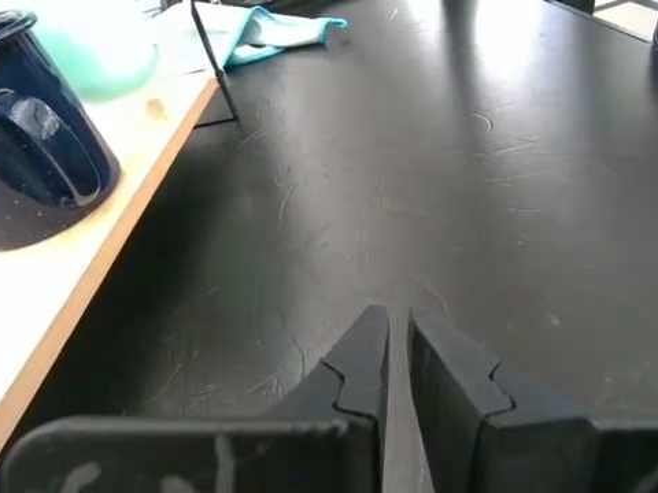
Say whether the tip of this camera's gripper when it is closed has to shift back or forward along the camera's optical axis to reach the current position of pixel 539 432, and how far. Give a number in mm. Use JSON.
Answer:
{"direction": "back", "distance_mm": 66}

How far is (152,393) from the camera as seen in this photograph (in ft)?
0.690

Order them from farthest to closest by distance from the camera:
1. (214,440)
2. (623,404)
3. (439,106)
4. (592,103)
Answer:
(439,106), (592,103), (623,404), (214,440)

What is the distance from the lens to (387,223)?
0.847ft

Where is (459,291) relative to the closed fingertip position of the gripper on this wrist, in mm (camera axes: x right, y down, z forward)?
(46, 1, 101)

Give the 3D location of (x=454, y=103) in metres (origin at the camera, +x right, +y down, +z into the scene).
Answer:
(0.099, -0.113, 0.343)

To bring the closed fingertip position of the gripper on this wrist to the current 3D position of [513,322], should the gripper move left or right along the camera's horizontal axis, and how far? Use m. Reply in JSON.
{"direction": "right", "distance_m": 0.064}

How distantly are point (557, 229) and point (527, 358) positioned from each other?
8.2 cm

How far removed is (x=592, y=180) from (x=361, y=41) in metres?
0.329

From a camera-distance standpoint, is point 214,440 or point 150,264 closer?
point 214,440

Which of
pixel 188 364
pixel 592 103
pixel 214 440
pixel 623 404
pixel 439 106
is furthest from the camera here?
pixel 439 106

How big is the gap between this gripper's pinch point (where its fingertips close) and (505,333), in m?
0.099

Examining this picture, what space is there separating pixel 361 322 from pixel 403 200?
7.34 inches

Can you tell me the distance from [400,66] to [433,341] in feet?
1.279

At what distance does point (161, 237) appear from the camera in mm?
304

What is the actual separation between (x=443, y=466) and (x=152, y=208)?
305 millimetres

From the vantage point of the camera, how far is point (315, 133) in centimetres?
35.9

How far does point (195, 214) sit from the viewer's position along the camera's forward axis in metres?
0.314

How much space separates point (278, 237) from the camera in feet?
0.897

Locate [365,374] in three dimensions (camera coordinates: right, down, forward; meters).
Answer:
(0.006, 0.020, 0.069)

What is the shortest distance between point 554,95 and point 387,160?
0.138m

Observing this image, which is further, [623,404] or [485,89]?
[485,89]

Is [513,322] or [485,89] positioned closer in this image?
[513,322]

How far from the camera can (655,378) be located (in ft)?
0.515

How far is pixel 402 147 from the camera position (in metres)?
0.316

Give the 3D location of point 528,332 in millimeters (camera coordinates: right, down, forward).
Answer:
(86, 37, 184)

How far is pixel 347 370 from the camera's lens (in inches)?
2.76
